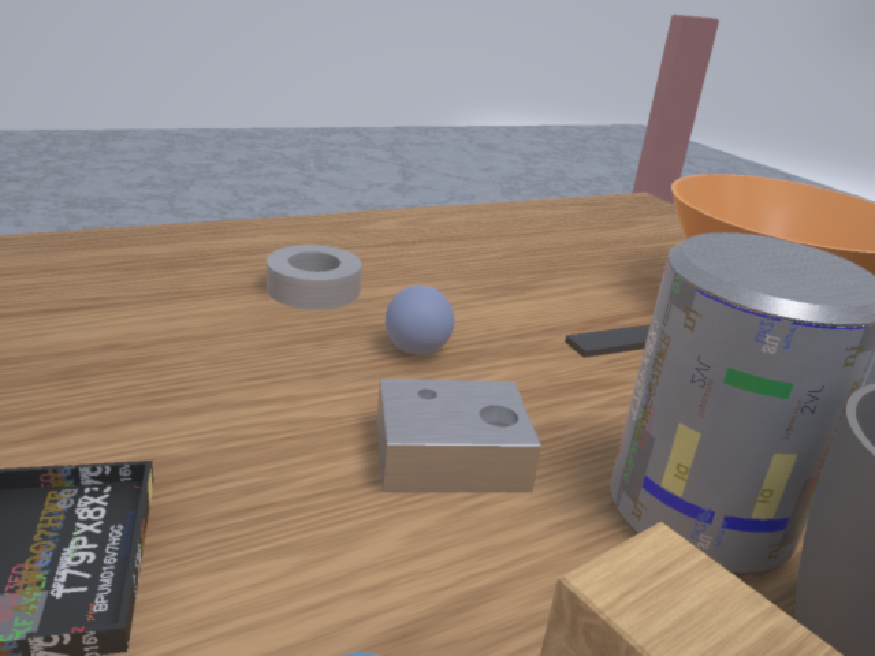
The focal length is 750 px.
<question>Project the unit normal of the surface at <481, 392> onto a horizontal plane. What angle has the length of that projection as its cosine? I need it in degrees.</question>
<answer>About 90°.</answer>
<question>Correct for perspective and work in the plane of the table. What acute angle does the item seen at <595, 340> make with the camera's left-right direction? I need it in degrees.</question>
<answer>About 25°.</answer>
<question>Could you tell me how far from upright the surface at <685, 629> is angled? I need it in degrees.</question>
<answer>About 90°.</answer>
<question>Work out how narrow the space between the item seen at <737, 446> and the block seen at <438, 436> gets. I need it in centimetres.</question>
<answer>About 3cm.</answer>
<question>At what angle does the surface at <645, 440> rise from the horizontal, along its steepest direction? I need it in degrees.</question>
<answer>About 90°.</answer>
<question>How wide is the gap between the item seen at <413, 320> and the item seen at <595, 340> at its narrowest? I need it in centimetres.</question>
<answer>About 7cm.</answer>
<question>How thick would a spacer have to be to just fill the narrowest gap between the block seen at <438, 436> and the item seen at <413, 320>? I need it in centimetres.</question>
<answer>About 5cm.</answer>
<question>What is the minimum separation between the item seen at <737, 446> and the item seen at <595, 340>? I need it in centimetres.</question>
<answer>About 9cm.</answer>
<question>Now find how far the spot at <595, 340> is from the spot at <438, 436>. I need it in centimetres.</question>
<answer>About 17cm.</answer>
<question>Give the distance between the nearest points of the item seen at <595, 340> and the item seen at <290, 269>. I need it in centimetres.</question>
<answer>About 13cm.</answer>
